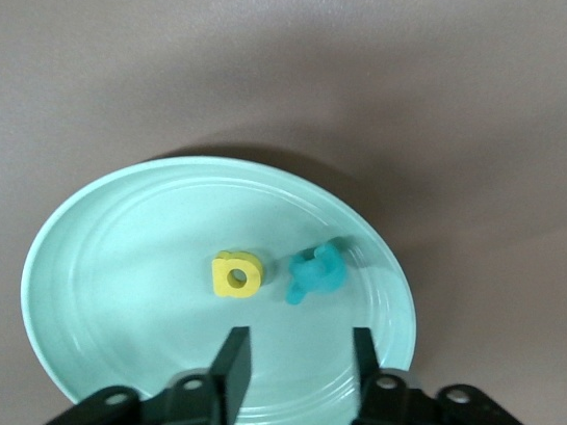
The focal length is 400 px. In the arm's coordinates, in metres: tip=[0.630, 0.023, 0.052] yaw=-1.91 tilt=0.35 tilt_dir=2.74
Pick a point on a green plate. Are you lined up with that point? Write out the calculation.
Green plate: pixel (116, 234)
Going straight down, the gripper lands at: (306, 285)
Error right in the picture ~ -0.095 m
Error up in the picture ~ 0.026 m
Picture right, in the arm's axes = (cos(yaw), sin(yaw)) = (cos(-1.91), sin(-1.91)) = (-0.333, -0.943)
Picture up, in the arm's axes = (-sin(yaw), cos(yaw)) = (0.943, -0.333)
Move = error right * picture right + error up * picture up = -0.095 * (-0.333, -0.943) + 0.026 * (0.943, -0.333) = (0.056, 0.081) m
Target = tip + move = (0.630, 0.023) + (0.056, 0.081) = (0.686, 0.104) m
Distance to move = sqrt(0.056**2 + 0.081**2) = 0.098 m
Lined up (within 0.02 m)? 0.098 >= 0.02, so no
